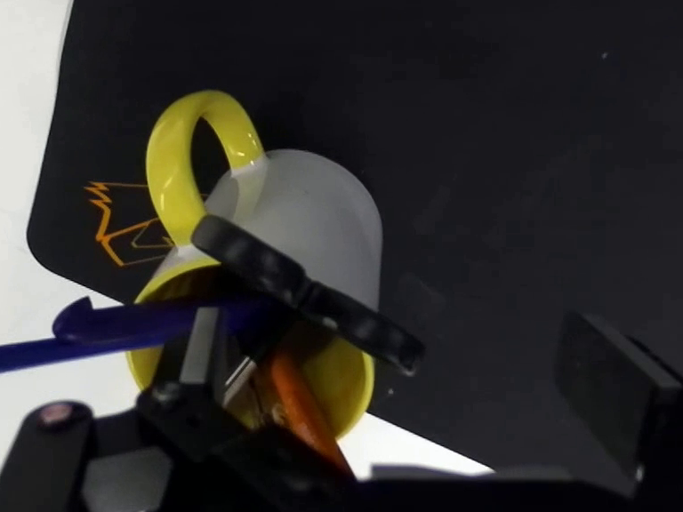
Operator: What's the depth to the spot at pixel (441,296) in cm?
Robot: It's 28.8cm away.
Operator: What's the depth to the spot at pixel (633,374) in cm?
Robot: It's 13.2cm away.
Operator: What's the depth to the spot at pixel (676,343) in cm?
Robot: It's 29.1cm away.
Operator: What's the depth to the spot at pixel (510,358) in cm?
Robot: It's 30.2cm away.
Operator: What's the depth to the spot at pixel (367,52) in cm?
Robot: It's 23.9cm away.
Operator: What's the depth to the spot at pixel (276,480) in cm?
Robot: It's 8.7cm away.
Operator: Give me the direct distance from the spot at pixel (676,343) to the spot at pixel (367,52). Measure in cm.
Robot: Approximately 18.9cm.
